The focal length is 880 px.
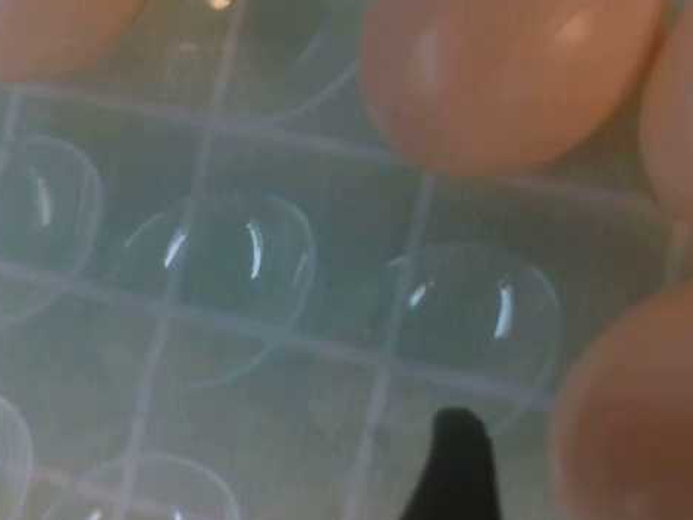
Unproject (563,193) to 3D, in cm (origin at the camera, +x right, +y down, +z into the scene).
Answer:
(4.1, -1.3, 16.7)

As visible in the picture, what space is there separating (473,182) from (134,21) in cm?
7.7

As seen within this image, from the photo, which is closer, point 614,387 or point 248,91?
point 614,387

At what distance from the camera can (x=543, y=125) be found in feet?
0.453

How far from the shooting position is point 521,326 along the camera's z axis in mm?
166

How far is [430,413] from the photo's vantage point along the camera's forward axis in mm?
169

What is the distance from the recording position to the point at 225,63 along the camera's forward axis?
0.621ft

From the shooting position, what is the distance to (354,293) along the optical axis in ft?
0.576

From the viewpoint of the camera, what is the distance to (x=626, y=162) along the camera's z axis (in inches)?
6.45

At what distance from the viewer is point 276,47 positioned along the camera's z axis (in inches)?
7.33

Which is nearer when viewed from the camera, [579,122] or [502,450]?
[502,450]

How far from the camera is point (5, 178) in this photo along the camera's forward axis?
20.1 centimetres

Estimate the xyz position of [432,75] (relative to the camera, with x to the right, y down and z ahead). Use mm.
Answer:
(13, -28, 137)

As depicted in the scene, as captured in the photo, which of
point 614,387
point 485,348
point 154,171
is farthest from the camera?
point 154,171

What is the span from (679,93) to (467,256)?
0.052 m

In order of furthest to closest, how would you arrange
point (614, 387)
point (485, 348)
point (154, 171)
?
1. point (154, 171)
2. point (485, 348)
3. point (614, 387)

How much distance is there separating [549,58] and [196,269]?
87mm

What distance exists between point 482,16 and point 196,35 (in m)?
0.078

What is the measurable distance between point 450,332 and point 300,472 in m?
0.041

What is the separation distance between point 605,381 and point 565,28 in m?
0.053

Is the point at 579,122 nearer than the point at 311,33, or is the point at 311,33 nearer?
the point at 579,122

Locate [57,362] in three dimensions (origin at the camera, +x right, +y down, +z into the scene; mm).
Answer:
(-62, 22, 193)

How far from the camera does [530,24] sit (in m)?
0.133
